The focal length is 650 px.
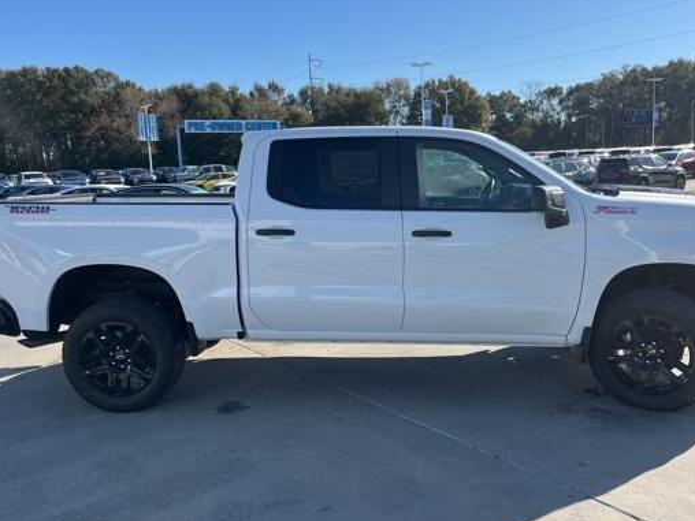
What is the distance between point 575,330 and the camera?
4.34 meters

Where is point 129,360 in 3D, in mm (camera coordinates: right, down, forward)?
(-1563, 716, 4755)

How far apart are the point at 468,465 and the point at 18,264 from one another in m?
3.37

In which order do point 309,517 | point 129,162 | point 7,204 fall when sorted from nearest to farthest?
point 309,517 → point 7,204 → point 129,162

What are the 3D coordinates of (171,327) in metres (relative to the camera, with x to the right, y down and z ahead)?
(-1.26, 0.48, 4.75)

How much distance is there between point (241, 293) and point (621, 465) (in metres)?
2.61

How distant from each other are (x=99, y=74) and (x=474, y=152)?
7714 centimetres

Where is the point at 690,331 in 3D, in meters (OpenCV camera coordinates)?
(2.24, 0.46, 4.20)

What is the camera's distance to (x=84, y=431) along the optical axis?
4467 mm

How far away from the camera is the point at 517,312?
433cm

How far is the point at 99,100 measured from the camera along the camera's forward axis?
237 feet

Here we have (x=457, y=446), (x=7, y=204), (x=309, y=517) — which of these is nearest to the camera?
(x=309, y=517)

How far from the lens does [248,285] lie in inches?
177

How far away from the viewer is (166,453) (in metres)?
4.08

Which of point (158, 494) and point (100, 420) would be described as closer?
point (158, 494)

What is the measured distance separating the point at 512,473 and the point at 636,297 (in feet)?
5.00

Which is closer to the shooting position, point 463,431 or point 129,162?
point 463,431

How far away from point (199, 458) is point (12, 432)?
4.72ft

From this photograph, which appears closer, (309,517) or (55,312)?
(309,517)

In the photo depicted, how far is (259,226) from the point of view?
14.6ft

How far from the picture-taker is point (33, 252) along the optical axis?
4660mm

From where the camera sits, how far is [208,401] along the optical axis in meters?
4.97

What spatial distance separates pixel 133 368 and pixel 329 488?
6.30ft
